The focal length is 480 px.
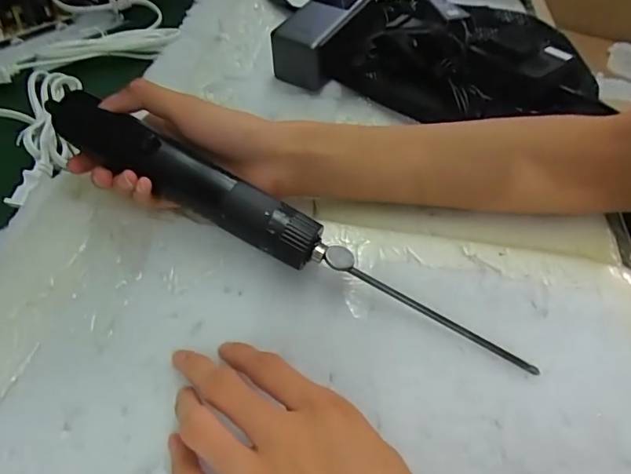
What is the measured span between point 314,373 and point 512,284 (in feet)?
0.48

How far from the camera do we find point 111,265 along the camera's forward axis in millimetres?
314

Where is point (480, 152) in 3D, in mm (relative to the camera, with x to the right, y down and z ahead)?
(121, -62, 350)

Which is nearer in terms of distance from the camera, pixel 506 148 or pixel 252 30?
pixel 506 148

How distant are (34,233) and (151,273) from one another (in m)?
0.09

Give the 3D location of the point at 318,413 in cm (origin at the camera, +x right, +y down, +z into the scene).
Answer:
(0.1, 7.7, 20.8)

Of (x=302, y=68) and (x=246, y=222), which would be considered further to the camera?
(x=302, y=68)

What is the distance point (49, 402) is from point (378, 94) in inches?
14.61

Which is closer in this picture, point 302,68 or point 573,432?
point 573,432

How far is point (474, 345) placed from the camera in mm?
292

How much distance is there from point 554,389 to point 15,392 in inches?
11.91

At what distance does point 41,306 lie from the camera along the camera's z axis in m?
0.29

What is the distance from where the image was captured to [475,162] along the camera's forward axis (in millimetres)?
348

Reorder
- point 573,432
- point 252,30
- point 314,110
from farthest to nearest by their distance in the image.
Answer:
point 252,30 > point 314,110 > point 573,432

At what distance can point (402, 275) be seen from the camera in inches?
12.48

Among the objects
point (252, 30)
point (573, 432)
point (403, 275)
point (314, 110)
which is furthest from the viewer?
point (252, 30)

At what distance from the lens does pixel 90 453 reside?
24.0 cm

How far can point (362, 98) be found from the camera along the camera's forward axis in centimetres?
47.1

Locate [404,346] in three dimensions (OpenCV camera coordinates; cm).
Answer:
(5.4, 6.7, 29.0)

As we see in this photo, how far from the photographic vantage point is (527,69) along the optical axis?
0.45 m

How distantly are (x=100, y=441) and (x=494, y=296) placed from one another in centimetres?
24.7

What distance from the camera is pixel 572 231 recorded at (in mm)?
370

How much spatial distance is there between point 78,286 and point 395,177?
22.7cm
